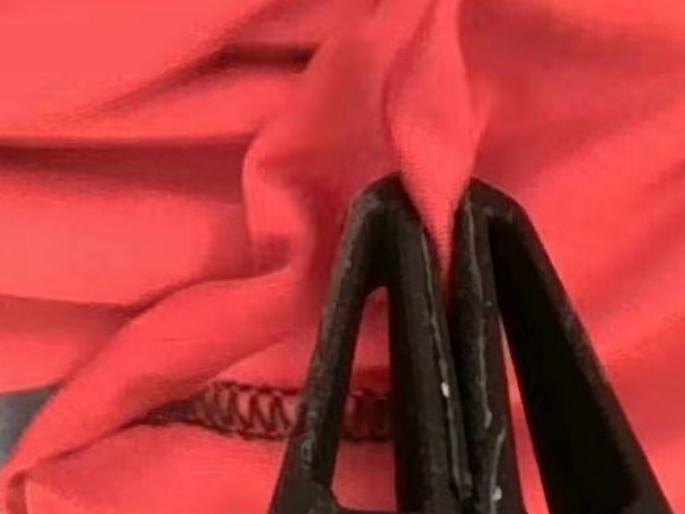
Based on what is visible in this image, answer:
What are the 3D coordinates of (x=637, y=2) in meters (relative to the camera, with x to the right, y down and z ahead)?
(0.042, -0.036, 0.142)

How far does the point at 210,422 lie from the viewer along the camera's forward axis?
167 millimetres

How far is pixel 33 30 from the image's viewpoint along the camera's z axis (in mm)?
145

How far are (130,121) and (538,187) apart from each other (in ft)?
0.203

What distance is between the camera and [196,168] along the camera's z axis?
0.531 ft

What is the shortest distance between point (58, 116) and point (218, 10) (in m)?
0.029

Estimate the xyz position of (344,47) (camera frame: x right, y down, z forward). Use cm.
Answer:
(0.0, -3.1, 14.8)

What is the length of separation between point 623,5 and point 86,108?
7.9 centimetres

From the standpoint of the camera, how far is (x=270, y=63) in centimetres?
15.5

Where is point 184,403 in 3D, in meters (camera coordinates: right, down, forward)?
(-0.026, 0.024, 0.169)

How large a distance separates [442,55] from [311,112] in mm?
25

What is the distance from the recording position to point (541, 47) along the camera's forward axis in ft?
0.480

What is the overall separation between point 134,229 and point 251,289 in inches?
0.84

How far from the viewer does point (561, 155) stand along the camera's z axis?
0.152 metres

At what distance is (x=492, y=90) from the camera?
0.494ft

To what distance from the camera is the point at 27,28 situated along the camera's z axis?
0.145m

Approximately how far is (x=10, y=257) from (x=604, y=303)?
9.4cm

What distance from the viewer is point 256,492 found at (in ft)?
0.530
